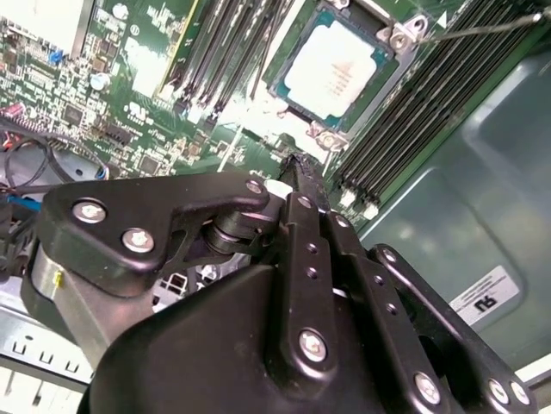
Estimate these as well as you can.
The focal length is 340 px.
Range to the surface at (118, 174)?
A) 44.6 centimeters
B) 25.6 centimeters
B
Judge whether the socket at (319, 131) lies more than 10 centimeters away from the camera.
A) No
B) Yes
B
For this photo, is the surface at (324, 53) or the surface at (400, 210) closer to the camera?
A) the surface at (400, 210)
B) the surface at (324, 53)
B
How far into the scene is the green board at (145, 95), counting from the camera?
A) 2.2 centimeters
B) 4.7 centimeters
C) 10.2 centimeters
D) 22.2 centimeters
D
What's the depth to the surface at (424, 254)?
A) 19.6 centimeters
B) 29.7 centimeters
A
Given the surface at (306, 281) and the surface at (89, 15), return the one closer to the camera.
A) the surface at (89, 15)
B) the surface at (306, 281)
B
What is the distance between the camera and the surface at (528, 83)?
A) 19.2 centimeters
B) 36.5 centimeters
A
